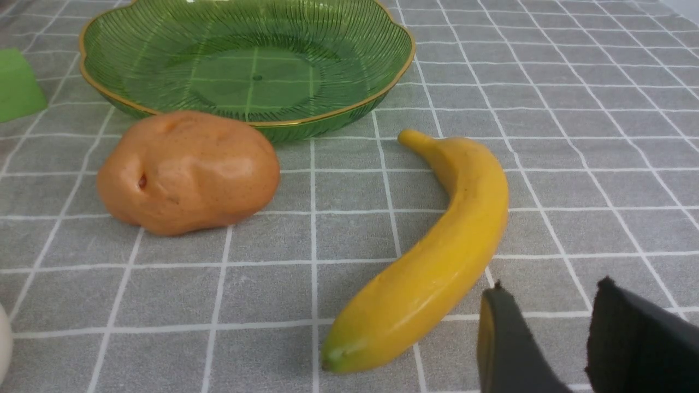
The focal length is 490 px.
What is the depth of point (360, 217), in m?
0.303
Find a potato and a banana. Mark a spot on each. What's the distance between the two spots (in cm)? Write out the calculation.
Potato: pixel (188, 172), depth ≈ 24.6 cm
Banana: pixel (437, 262), depth ≈ 22.6 cm
Difference in the image plane ≈ 12.7 cm
Depth difference = 24.6 − 22.6 = 2.0 cm
Straight-line distance = √(difference in the image plane² + depth difference²) = √(12.7² + 2.0²) = 12.9 cm
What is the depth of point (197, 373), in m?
0.224
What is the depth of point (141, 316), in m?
0.244
